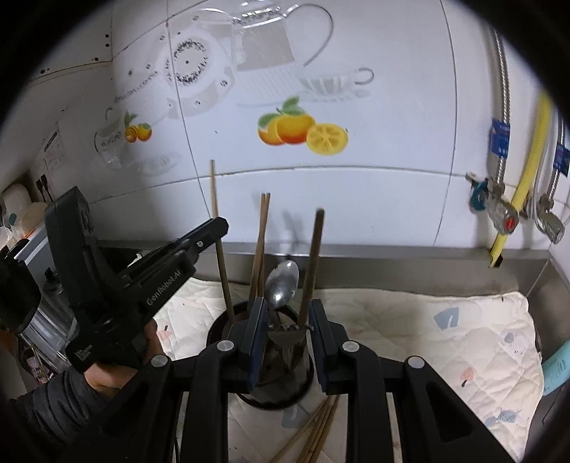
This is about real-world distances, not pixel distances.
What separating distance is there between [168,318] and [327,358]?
380 millimetres

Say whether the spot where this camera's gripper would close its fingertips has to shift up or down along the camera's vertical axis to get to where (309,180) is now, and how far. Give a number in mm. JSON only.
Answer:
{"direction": "up", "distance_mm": 114}

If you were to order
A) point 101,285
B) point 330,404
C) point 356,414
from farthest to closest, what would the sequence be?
point 330,404 > point 101,285 > point 356,414

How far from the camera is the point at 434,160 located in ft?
0.643

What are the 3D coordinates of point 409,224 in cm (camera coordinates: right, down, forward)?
(16.2, -2.9, 25.4)

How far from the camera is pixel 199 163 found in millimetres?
261

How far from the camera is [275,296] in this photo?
23.0 cm

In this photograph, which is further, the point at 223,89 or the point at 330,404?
the point at 330,404

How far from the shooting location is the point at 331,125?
205 mm

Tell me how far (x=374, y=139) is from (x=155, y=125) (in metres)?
0.285

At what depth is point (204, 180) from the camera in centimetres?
27.6

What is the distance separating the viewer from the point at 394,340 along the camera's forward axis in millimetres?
271

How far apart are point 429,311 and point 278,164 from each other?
29.5 cm

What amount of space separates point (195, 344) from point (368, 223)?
0.320m

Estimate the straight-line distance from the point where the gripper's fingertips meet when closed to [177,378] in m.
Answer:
0.080

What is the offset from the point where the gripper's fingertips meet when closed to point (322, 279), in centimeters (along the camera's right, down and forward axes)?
(5.0, 1.2, 17.7)

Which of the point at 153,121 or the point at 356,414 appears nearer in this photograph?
the point at 356,414

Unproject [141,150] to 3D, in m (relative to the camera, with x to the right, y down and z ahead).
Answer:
(-0.223, -0.147, 0.258)

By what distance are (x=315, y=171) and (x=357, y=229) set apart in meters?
0.096

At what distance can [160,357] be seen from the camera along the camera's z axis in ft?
0.213

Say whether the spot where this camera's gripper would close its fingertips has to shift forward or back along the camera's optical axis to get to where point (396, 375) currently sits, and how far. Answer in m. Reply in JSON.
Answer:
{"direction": "back", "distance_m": 0.067}

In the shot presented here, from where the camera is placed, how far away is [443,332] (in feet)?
0.826

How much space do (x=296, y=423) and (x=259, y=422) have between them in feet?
0.152

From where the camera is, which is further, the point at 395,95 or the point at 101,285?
the point at 395,95

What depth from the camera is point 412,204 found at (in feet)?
0.780

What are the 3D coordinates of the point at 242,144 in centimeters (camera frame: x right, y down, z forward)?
(-5.2, -12.1, 23.7)

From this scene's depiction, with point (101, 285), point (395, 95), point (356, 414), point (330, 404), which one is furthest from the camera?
point (330, 404)
